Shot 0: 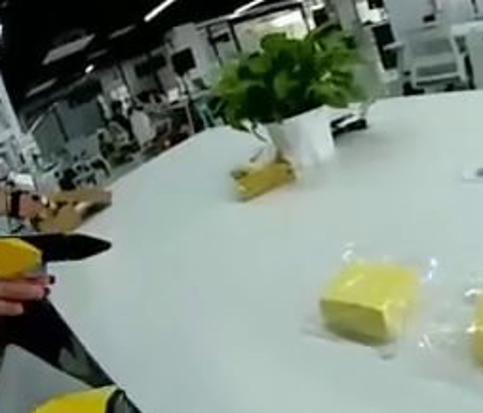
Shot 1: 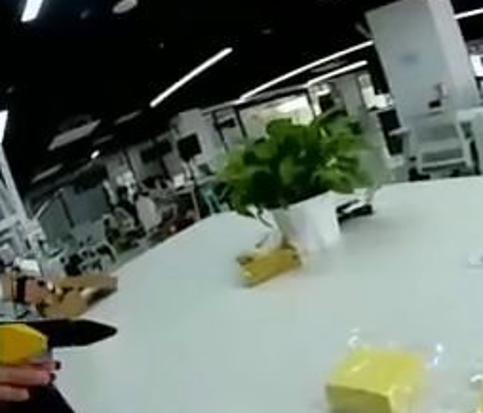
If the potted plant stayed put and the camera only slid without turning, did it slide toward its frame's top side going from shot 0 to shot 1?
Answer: Yes.
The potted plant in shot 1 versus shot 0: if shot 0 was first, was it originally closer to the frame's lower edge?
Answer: No.
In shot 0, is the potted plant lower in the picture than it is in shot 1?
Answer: No.
